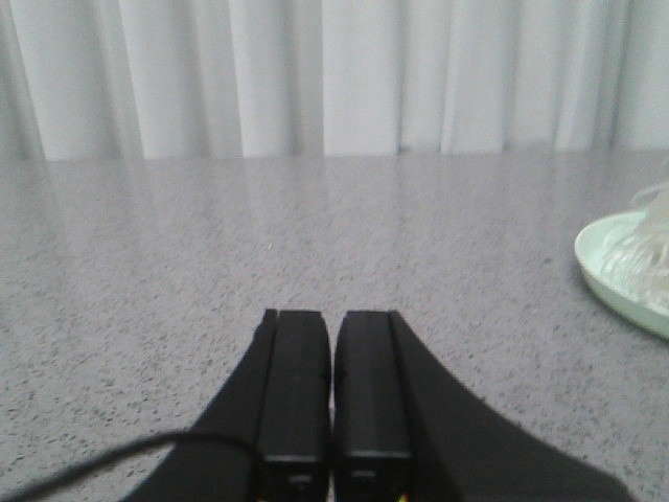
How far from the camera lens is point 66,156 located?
76.3 cm

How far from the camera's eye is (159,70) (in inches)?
28.09

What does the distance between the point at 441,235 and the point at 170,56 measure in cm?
49.0

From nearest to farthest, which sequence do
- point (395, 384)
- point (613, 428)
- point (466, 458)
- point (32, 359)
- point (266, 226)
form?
point (466, 458) → point (395, 384) → point (613, 428) → point (32, 359) → point (266, 226)

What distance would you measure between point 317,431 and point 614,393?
20.8 centimetres

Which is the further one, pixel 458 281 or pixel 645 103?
pixel 645 103

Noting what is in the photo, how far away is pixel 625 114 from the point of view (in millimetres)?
677

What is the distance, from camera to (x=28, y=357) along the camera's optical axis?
28.6 centimetres

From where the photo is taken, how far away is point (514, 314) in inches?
11.90

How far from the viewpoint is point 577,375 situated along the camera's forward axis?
0.812ft

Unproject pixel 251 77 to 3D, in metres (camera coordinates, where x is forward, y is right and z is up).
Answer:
(0.693, -0.113, 0.202)

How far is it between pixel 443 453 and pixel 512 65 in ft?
2.204

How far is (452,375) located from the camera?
0.283 feet

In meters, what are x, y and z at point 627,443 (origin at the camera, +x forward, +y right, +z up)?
(0.207, 0.117, -0.086)

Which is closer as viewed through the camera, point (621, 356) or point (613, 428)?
point (613, 428)

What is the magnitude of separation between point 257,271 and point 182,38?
18.36 inches

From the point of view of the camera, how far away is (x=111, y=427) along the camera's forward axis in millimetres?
230

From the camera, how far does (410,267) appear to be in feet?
1.208

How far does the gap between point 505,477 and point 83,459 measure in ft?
0.677

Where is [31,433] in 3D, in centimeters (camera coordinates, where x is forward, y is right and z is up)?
(22.8, -13.4, -9.1)

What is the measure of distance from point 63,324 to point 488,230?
12.60 inches

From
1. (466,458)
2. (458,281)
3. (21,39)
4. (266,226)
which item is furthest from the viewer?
(21,39)

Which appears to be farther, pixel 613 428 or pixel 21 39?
pixel 21 39
